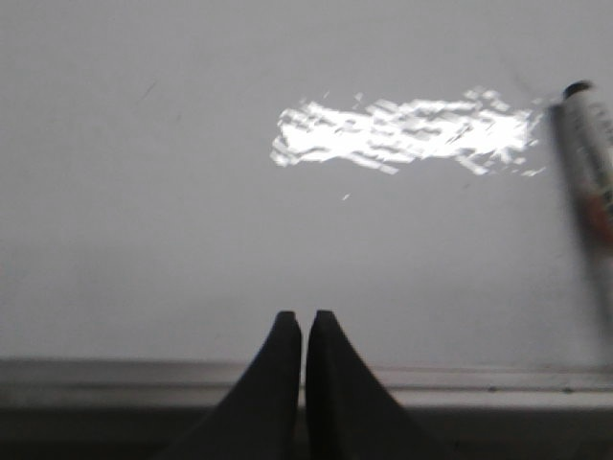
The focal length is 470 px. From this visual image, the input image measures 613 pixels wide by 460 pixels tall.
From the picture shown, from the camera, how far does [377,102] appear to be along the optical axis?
0.239 m

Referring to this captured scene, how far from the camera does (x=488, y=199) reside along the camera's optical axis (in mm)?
230

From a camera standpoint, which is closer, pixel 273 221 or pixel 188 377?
pixel 188 377

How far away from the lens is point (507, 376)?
208 mm

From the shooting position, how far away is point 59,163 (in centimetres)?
21.4

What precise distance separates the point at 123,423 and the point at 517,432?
0.526 ft

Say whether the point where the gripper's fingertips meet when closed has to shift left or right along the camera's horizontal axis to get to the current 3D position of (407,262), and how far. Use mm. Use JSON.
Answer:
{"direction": "right", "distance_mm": 47}

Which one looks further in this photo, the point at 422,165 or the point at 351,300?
the point at 422,165

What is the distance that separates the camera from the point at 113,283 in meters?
0.202

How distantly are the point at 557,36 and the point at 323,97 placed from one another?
13.8 cm

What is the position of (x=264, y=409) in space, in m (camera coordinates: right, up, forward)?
(-0.006, -0.030, 0.073)

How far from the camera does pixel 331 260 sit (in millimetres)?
214

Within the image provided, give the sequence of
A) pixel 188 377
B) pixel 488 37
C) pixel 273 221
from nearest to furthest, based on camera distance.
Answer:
pixel 188 377
pixel 273 221
pixel 488 37

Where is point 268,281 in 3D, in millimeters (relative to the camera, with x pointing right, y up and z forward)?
(-17, -31, 209)

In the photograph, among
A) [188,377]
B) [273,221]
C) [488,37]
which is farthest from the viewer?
[488,37]

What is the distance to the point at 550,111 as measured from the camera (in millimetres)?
248

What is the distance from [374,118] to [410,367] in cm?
11.9

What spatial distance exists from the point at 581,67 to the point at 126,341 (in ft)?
0.873

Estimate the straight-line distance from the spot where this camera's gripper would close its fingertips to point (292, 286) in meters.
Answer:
0.094

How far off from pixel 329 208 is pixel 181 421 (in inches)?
4.25

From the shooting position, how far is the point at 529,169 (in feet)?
0.777

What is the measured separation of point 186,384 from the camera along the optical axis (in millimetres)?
194

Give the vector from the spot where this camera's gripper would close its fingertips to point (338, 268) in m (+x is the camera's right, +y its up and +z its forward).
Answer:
(0.015, 0.007, 0.097)

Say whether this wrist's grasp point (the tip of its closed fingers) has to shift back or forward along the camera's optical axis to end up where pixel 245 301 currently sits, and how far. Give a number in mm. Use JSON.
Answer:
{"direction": "forward", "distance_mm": 90}

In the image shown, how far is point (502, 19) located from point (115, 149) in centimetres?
21.4

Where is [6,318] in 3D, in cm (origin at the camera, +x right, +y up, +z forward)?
(-12.3, -4.4, 19.5)
